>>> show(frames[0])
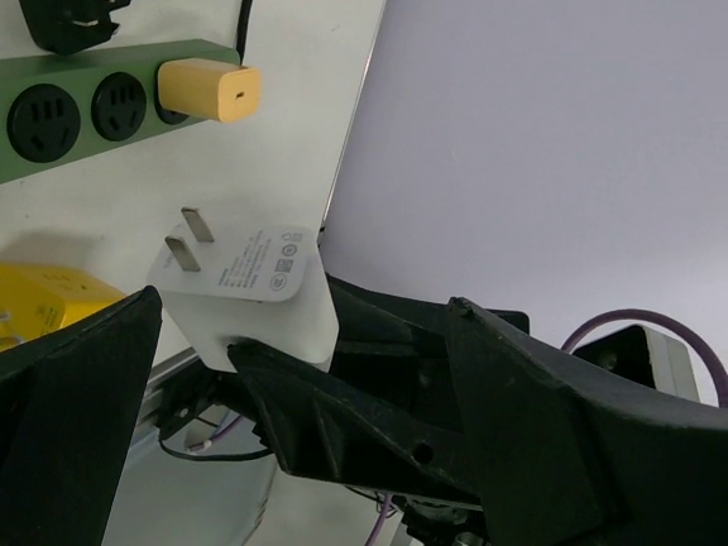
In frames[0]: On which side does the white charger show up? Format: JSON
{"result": "left"}
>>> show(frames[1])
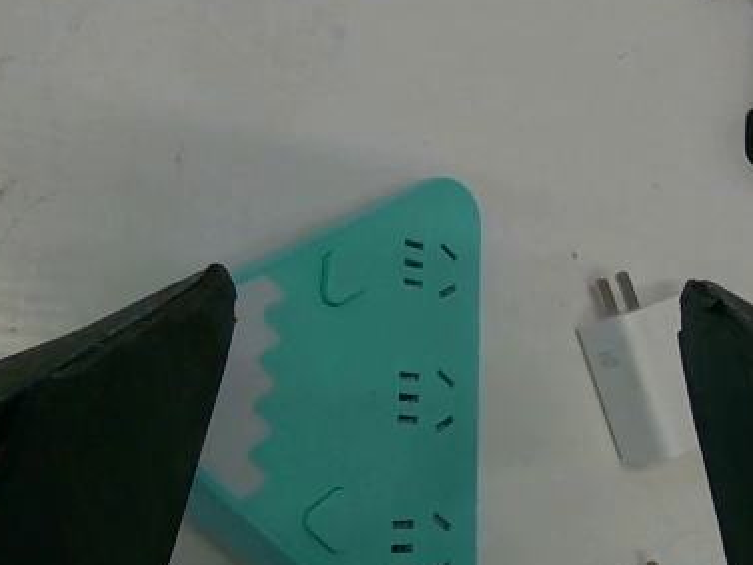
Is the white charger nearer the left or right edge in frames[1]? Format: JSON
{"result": "right"}
